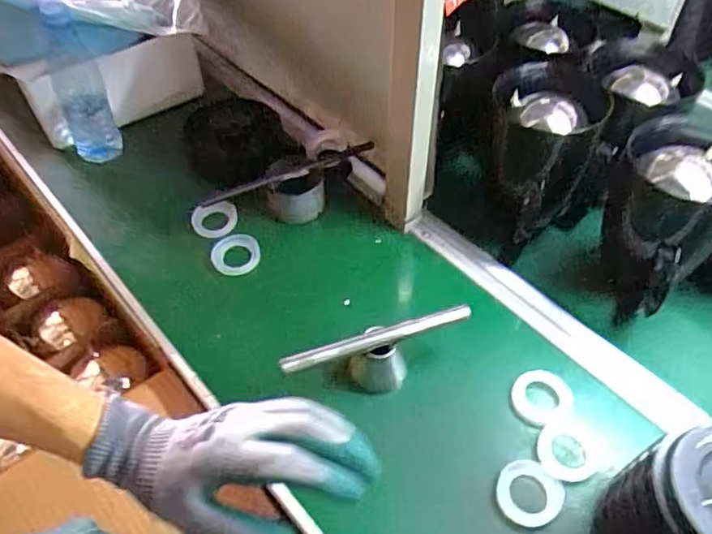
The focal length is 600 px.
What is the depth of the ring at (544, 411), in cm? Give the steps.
Opposite edges: (509, 399), (573, 399)
Real span ~ 6.7 cm
Apparent span = 573 - 509 = 64 px
Depth = focal length * real span / apparent span = 600 * 6.7 / 64 = 62.8 cm
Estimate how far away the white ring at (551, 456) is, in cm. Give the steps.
Opposite edges: (536, 453), (596, 453)
Real span ~ 5.9 cm
Apparent span = 596 - 536 = 60 px
Depth = focal length * real span / apparent span = 600 * 5.9 / 60 = 59.0 cm
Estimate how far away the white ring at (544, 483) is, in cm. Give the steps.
Opposite edges: (495, 493), (566, 493)
Real span ~ 6.7 cm
Apparent span = 566 - 495 = 71 px
Depth = focal length * real span / apparent span = 600 * 6.7 / 71 = 56.6 cm
